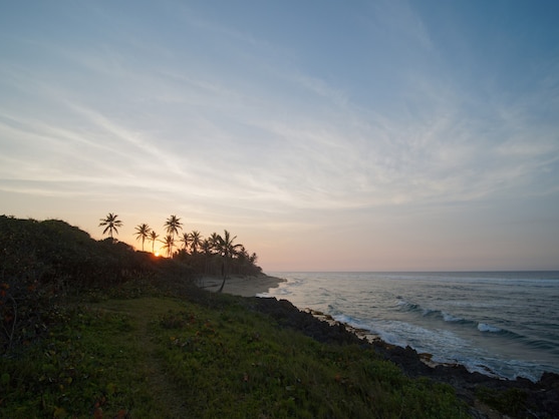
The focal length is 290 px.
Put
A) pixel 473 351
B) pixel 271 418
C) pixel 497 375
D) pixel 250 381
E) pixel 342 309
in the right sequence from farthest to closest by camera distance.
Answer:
pixel 342 309 > pixel 473 351 > pixel 497 375 > pixel 250 381 > pixel 271 418

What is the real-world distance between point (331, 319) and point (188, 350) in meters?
24.5

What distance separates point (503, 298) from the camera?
50872 mm

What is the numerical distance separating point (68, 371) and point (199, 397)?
3.45 meters

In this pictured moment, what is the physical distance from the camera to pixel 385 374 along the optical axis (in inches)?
451

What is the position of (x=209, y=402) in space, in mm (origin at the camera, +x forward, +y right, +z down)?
(7744, -1893, 5198)

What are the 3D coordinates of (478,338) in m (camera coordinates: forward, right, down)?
(25.42, 17.03, 11.12)

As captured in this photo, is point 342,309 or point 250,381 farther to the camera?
point 342,309

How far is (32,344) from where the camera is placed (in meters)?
8.26

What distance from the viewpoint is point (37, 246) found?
1798 cm

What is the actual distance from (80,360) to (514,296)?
221ft

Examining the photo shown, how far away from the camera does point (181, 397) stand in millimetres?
7882

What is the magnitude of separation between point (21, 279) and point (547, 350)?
31.7 meters

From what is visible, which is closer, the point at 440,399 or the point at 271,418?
the point at 271,418

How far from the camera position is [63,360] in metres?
7.86

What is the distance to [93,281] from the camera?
20.4 metres

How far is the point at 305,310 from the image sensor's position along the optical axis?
38.5 meters

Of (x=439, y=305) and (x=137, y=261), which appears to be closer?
(x=137, y=261)

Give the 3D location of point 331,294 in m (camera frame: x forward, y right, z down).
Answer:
(62.35, 11.07, 18.21)

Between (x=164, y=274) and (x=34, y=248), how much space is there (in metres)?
14.2

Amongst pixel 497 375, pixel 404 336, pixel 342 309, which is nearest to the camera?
pixel 497 375

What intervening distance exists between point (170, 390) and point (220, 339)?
15.7ft

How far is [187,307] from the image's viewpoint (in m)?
20.1
